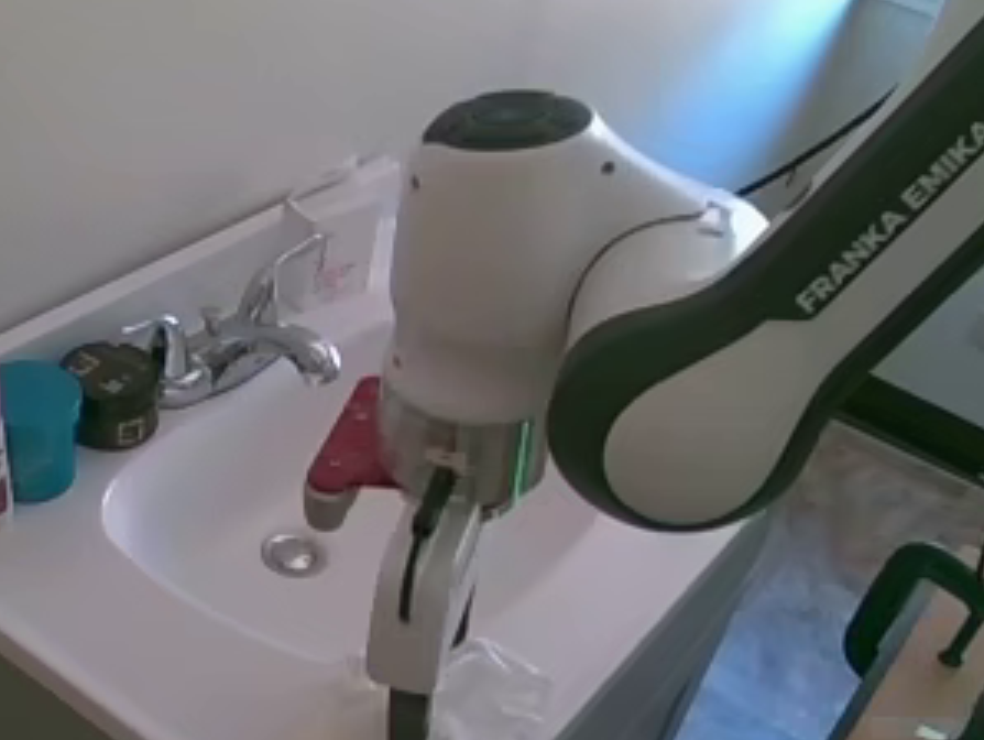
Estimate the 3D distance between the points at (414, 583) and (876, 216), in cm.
24.7
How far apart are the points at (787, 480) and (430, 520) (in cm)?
16.2
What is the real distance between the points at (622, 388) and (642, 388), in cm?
0.8
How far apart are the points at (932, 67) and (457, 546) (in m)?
0.276
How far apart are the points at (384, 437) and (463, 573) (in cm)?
7.8
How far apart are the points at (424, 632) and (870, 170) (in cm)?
27.6
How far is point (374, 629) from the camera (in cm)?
61.6
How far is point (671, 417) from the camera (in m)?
0.483
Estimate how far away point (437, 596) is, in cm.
59.8
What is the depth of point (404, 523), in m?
0.617
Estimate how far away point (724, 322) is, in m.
0.470
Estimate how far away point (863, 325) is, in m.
0.464
